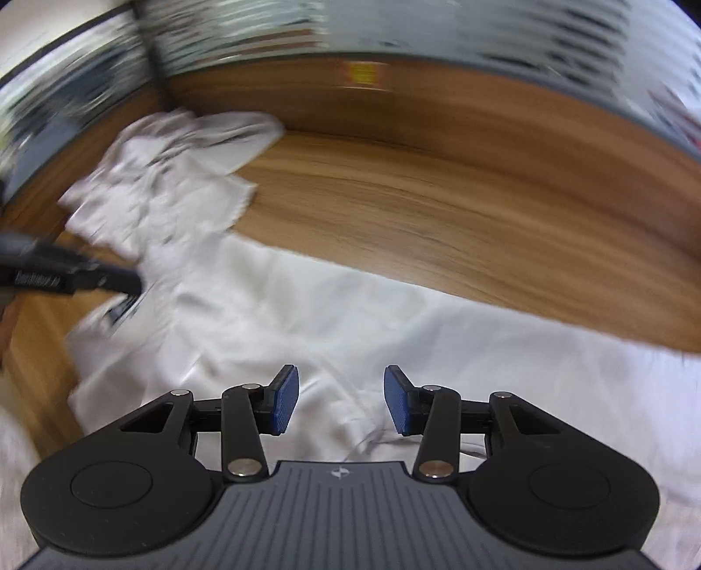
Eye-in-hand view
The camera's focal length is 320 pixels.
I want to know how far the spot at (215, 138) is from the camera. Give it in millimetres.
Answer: Measured from the camera, the spot at (215, 138) is 516mm away.
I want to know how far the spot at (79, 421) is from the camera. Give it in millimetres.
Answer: Measured from the camera, the spot at (79, 421) is 234mm away.
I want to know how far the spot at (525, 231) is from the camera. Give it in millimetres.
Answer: Measured from the camera, the spot at (525, 231) is 304mm away.
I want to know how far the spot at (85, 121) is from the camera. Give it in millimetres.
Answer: Measured from the camera, the spot at (85, 121) is 440mm away.
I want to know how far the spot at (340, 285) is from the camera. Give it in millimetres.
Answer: Measured from the camera, the spot at (340, 285) is 287mm away.
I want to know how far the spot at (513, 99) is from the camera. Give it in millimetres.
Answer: Measured from the camera, the spot at (513, 99) is 291mm away.
